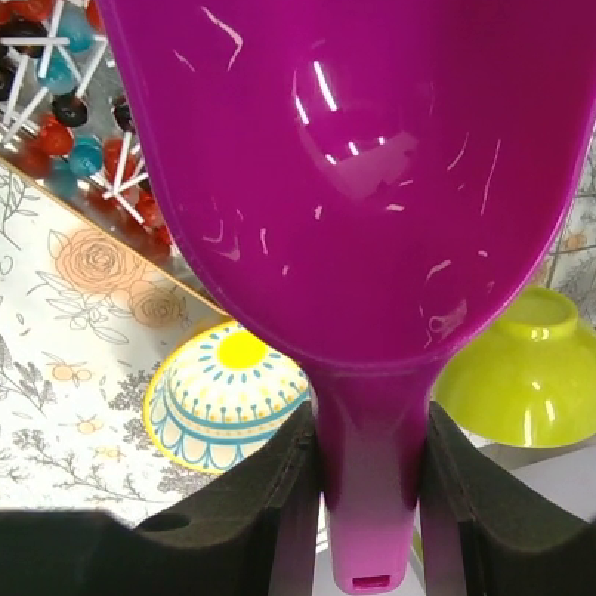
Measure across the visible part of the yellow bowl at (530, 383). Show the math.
Physical size: about 8.8 cm
Edges: (481, 436), (593, 330)
Apparent size = sqrt((593 - 481)^2 + (436 - 330)^2) = 154 px
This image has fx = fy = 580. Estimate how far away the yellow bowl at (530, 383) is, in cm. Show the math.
Distance = focal length * physical size / apparent size = 580 * 8.8 / 154 = 33.1 cm
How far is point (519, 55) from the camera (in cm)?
7.5
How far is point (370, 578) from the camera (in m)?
0.15
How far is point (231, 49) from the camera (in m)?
0.07
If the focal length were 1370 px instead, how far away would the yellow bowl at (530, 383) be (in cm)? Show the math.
Distance = focal length * physical size / apparent size = 1370 * 8.8 / 154 = 78.3 cm
